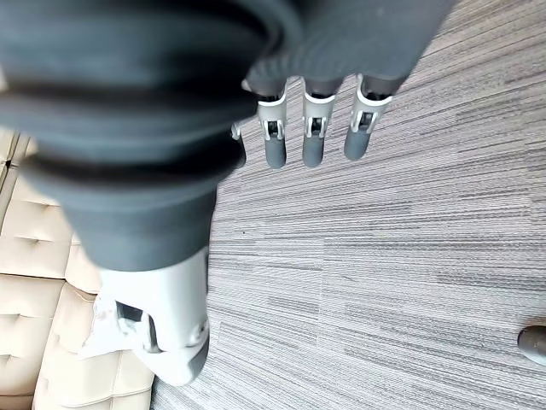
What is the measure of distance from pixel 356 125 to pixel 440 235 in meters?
0.560

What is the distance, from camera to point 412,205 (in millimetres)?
641

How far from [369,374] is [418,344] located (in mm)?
138

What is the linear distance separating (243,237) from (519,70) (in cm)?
86.2

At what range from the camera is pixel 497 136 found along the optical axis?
0.548m

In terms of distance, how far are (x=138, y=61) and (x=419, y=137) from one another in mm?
756

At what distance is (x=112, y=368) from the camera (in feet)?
3.600

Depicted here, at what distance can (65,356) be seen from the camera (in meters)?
1.042

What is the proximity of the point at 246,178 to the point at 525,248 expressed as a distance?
83.9cm

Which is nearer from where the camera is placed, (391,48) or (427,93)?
(391,48)

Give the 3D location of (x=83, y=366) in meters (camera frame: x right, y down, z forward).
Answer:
(-0.680, 0.567, 1.029)

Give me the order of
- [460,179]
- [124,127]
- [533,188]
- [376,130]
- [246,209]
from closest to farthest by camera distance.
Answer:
[124,127], [533,188], [460,179], [376,130], [246,209]

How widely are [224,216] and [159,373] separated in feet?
3.353

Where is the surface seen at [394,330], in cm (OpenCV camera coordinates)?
(30.9, 25.8, 62.2)

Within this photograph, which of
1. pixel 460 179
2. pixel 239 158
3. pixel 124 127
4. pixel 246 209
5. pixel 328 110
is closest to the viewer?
pixel 124 127

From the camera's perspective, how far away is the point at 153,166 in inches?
2.06

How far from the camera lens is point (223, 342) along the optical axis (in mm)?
995

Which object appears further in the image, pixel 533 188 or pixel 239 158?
pixel 533 188

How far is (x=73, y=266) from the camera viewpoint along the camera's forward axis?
1.241 metres

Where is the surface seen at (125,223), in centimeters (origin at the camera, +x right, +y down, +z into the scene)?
(-3.0, 0.1, 6.0)

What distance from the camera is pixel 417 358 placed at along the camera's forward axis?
57.8 cm

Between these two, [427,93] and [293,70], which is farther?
[427,93]

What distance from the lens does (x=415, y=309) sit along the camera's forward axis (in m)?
0.601
